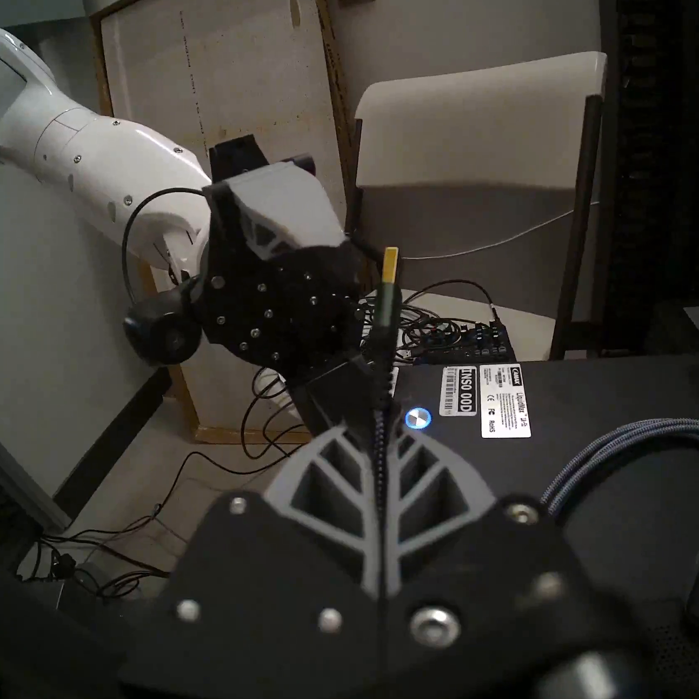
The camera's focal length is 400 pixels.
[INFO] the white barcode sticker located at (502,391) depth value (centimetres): 28.1
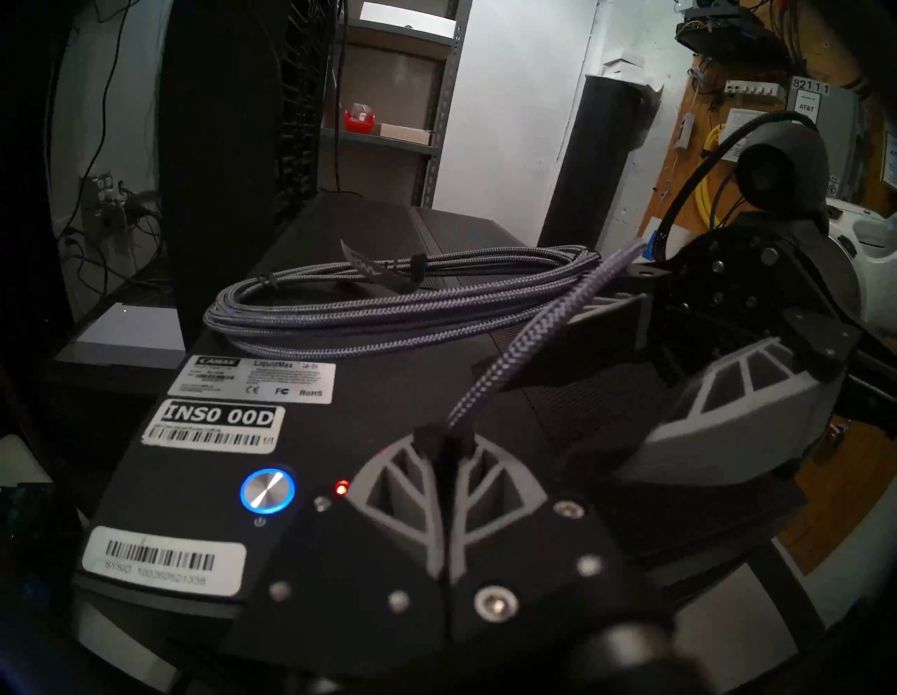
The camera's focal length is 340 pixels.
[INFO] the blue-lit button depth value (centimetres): 10.8
